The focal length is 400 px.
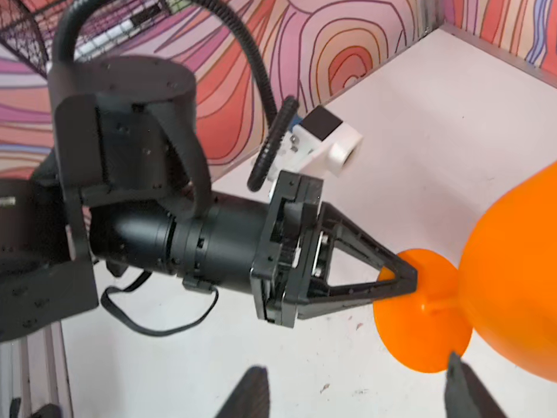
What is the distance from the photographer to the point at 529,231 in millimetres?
121

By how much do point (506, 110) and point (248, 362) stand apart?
44.8 centimetres

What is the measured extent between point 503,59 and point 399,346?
520mm

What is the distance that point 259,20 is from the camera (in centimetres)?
56.9

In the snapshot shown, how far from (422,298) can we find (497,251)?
0.131 metres

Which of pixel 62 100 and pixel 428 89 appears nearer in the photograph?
pixel 62 100

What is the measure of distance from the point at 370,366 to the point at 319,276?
192 mm

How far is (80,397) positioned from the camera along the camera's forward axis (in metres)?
0.503

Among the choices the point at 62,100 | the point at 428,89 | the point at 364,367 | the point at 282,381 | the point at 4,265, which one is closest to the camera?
the point at 62,100

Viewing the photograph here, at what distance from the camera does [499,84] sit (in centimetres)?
52.8

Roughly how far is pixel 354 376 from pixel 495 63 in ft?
1.556

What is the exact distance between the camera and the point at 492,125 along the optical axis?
49.3 cm

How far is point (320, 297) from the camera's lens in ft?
0.810

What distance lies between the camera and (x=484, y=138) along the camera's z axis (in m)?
0.488

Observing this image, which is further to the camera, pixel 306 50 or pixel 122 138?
pixel 306 50

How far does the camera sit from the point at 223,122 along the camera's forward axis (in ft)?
2.123

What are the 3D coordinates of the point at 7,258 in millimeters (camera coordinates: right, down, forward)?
(-125, 20, 218)

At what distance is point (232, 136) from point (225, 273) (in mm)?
444

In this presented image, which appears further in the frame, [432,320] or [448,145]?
[448,145]

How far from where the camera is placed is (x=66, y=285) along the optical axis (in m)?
0.234

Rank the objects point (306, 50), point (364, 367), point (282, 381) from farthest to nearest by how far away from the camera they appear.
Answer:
point (306, 50), point (282, 381), point (364, 367)

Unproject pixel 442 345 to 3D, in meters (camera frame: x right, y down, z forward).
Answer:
(0.108, 0.084, 0.254)

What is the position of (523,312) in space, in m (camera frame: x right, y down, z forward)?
(0.083, 0.033, 0.126)
